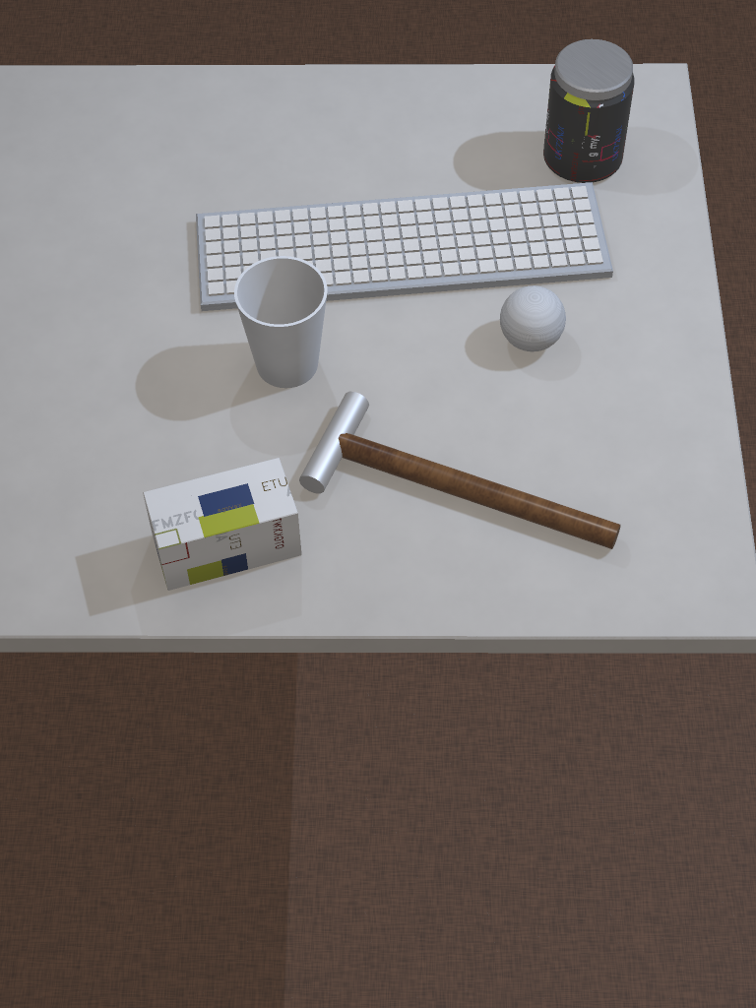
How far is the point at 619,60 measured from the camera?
1751mm

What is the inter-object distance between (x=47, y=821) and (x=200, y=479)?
37.11 inches

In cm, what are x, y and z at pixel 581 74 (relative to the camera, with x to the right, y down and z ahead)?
(21.2, -44.9, 174.0)

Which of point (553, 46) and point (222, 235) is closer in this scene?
point (222, 235)

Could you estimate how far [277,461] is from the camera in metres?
1.54

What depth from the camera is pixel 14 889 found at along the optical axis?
7.376ft

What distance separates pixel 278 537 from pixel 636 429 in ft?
1.25

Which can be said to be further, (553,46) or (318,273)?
(553,46)

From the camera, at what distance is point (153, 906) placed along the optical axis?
7.327ft

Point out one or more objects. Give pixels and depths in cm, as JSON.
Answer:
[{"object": "keyboard", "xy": [412, 242], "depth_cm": 177.0}, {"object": "hammer", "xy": [441, 477], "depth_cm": 159.3}]

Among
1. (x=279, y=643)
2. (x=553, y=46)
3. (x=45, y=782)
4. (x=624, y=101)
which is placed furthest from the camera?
(x=553, y=46)

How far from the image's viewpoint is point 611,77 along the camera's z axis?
1.74 m

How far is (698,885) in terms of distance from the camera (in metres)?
2.24

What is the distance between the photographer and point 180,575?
1.54 metres

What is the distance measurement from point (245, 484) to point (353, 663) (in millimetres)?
942

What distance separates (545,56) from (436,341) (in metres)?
1.61

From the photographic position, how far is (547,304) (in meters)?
1.66

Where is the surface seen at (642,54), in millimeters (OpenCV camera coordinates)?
(500, -851, 3155)
